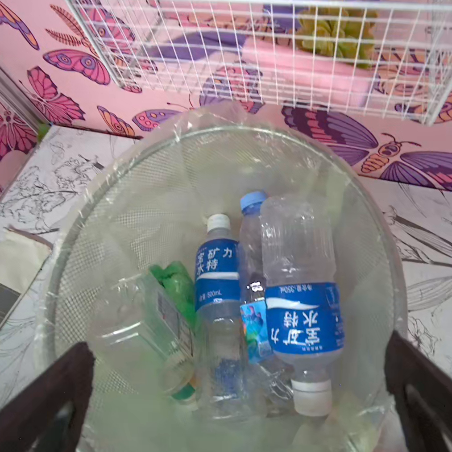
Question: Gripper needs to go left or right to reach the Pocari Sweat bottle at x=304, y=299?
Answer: right

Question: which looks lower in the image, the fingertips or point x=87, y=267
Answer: the fingertips

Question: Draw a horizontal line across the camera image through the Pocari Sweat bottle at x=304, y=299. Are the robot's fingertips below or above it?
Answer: below

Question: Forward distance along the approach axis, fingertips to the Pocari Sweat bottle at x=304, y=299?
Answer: 4.4in

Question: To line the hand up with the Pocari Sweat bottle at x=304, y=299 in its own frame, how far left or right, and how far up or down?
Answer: 1.9in right, 3.4in down

